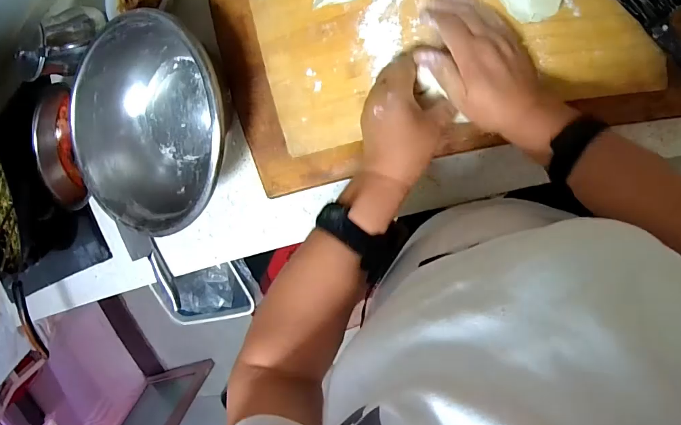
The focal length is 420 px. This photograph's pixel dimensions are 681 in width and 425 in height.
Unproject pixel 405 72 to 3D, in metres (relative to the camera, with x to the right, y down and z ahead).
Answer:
(0.054, -0.130, 0.371)

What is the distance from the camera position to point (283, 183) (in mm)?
558

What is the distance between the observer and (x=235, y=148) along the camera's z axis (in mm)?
581

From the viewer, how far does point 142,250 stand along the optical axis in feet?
2.308

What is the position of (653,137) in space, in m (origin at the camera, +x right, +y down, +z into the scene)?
(0.375, -0.103, 0.402)

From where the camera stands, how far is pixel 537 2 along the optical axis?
1.146 ft

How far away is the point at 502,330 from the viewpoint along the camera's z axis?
19.4 centimetres

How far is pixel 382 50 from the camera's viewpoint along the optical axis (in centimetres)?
43.8

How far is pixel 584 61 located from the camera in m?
0.376

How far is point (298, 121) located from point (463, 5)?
0.759 feet

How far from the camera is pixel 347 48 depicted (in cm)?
44.7

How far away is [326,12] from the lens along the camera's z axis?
17.15 inches

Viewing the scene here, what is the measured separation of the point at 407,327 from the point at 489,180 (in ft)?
1.075

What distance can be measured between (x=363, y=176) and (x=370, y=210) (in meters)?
0.030

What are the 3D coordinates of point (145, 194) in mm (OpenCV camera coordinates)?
(-316, -33, 612)

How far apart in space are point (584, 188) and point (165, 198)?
22.33 inches
